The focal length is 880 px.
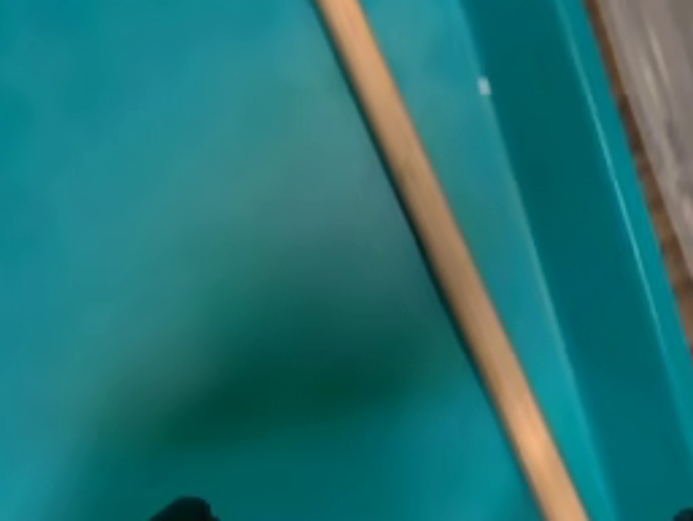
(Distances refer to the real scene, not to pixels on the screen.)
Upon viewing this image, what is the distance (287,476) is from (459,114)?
0.07 meters

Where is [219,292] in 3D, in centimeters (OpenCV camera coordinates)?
(-2.1, 0.5, 15.0)

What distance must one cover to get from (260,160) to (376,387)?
0.04m

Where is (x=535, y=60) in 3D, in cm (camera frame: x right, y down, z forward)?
(3.2, -3.4, 14.7)

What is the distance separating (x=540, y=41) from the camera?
145mm

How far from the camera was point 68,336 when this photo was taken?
0.486 feet

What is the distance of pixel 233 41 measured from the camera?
0.502ft

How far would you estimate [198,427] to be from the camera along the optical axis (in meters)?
0.15

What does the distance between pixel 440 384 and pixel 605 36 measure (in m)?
0.07

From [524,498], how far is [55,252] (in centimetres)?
8.9

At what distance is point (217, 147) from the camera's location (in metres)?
0.15

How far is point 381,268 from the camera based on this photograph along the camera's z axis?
0.497ft

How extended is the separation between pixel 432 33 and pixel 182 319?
6.6 centimetres

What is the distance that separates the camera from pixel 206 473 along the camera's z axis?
148 mm

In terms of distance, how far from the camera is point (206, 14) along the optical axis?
153mm

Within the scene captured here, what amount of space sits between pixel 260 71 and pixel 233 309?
41 mm

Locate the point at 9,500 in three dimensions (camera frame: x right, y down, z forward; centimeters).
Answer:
(-5.3, 3.8, 14.6)

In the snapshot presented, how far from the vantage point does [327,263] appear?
15.1 centimetres
